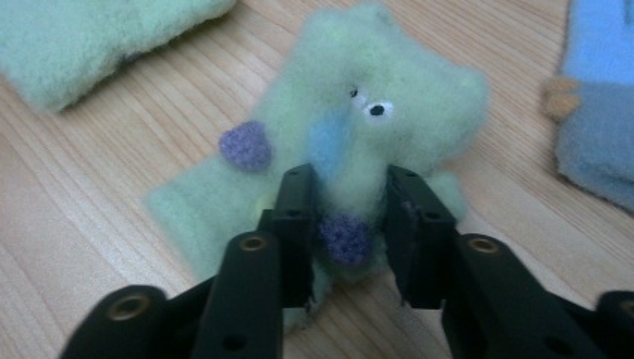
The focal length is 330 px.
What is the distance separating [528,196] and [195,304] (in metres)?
0.116

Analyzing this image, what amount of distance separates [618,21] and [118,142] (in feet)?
0.691

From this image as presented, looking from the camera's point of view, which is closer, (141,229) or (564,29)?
(141,229)

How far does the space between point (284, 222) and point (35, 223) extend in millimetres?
102

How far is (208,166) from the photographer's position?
0.098m

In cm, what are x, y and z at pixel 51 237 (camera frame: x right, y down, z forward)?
(-9.1, 2.0, 11.1)

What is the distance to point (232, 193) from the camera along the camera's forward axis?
0.300 feet

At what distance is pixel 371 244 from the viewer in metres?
0.085

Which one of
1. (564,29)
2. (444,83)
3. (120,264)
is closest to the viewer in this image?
(444,83)

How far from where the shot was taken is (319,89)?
9.1 centimetres

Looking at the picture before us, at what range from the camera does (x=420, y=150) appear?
8.9 cm

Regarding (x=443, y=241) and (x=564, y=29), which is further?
(x=564, y=29)

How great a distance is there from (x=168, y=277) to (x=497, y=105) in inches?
5.45

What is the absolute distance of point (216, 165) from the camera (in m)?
0.097

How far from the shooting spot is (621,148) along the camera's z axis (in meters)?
0.107

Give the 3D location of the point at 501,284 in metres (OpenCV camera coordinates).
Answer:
(0.033, 0.019, 0.057)

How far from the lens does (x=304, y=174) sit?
8.4 cm
